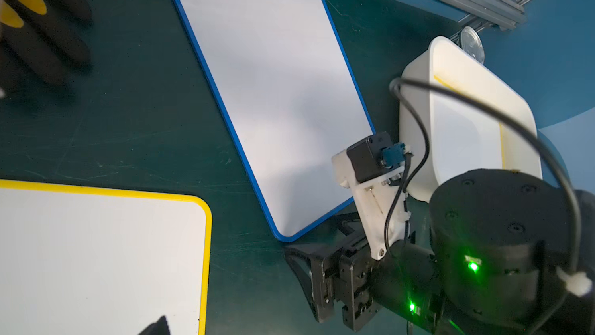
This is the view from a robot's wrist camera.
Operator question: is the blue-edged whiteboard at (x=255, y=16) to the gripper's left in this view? yes
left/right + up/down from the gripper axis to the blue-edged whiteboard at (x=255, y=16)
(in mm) left 53 mm and up 97 mm
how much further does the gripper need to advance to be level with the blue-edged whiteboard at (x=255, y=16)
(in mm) roughly 300 mm
